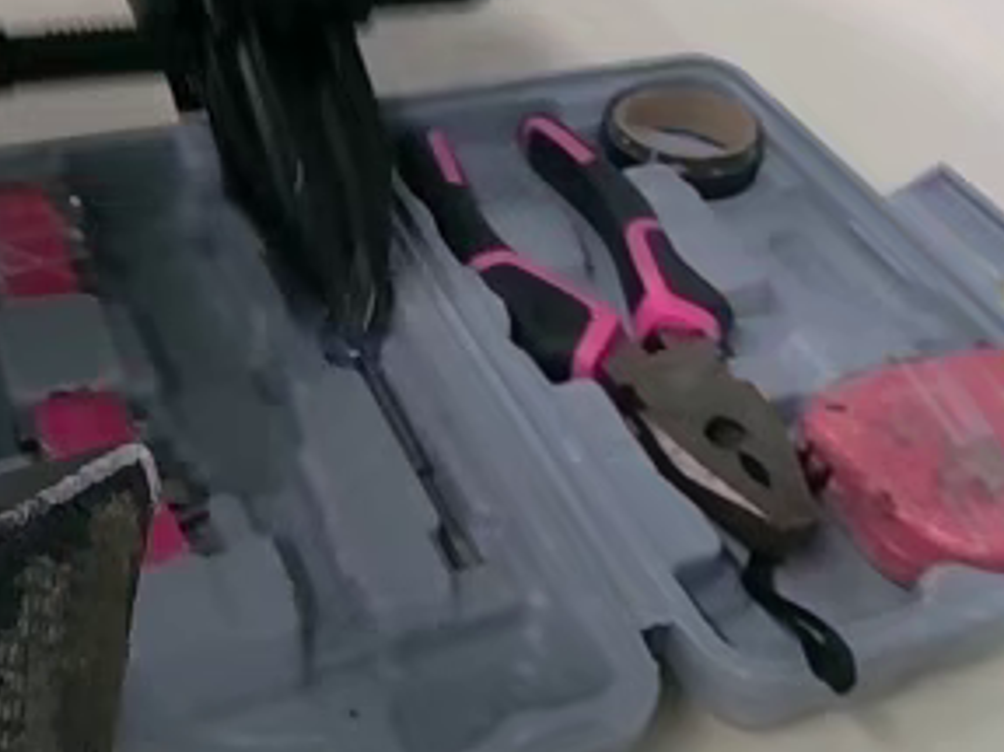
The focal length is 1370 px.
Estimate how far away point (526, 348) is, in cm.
29.5
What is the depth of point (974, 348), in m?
0.31
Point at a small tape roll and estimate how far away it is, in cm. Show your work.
Position in the image: (690, 117)
Endpoints: (611, 104), (762, 161)
Size in the image = √((762 − 611)² + (161 − 104)²) = 161 px
True size ≈ 4.3 cm
Depth = focal length × true size / size in the image = 1370 × 4.3 / 161 = 36.6 cm
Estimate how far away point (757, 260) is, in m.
0.34
